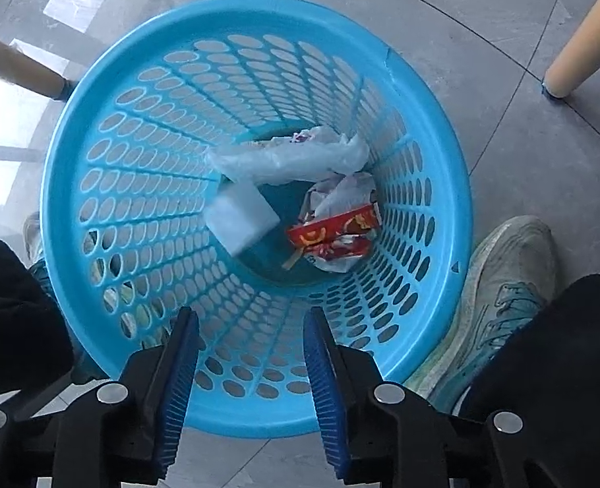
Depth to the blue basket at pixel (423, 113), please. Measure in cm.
19.5 centimeters
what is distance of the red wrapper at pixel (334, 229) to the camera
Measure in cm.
39.8 centimeters
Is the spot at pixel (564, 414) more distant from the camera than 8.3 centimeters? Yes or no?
yes
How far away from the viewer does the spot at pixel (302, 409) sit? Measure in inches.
9.3 inches
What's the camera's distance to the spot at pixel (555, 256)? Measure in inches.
15.6 inches
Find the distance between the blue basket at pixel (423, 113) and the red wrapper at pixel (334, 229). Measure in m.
0.212 meters
